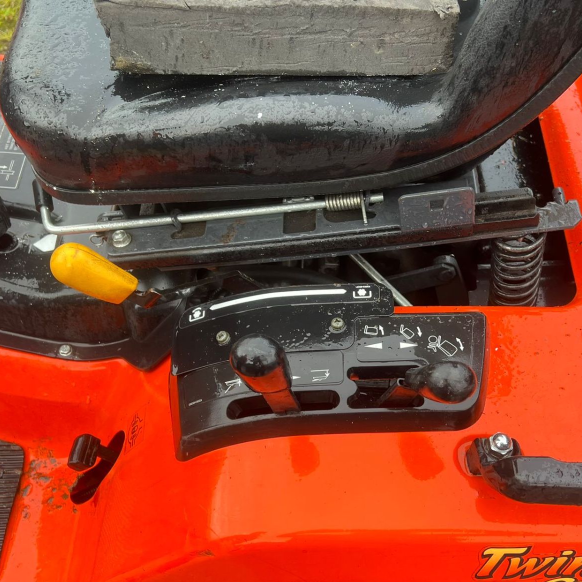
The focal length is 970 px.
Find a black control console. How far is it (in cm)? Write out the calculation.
Position in the image: (321, 368)
Opposite edges: (171, 376), (485, 356)
Apparent span = √((485 - 171)² + (376 - 356)²) = 315 px
Real span ≈ 24.4 cm
Distance from the camera = focal length × real span / apparent span = 970 × 24.4 / 315 = 75.1 cm
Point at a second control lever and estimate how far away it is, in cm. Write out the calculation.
Position in the image: (432, 384)
Opposite edges: (378, 401), (476, 376)
Apparent span = √((476 - 378)² + (401 - 376)²) = 101 px
Real span ≈ 6.9 cm
Distance from the camera = focal length × real span / apparent span = 970 × 6.9 / 101 = 66.3 cm
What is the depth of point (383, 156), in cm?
72.7
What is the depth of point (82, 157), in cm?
72.1
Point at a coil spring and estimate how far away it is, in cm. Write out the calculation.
Position in the image: (516, 270)
Opposite edges: (506, 304), (526, 235)
Apparent span = √((526 - 506)² + (304 - 235)²) = 72 px
Real span ≈ 6.2 cm
Distance from the camera = focal length × real span / apparent span = 970 × 6.2 / 72 = 83.5 cm
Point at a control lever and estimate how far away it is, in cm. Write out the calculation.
Position in the image: (97, 276)
Opposite edges: (51, 254), (155, 302)
Apparent span = √((155 - 51)² + (302 - 254)²) = 115 px
Real span ≈ 8.8 cm
Distance from the camera = focal length × real span / apparent span = 970 × 8.8 / 115 = 74.2 cm
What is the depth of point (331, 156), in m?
0.725
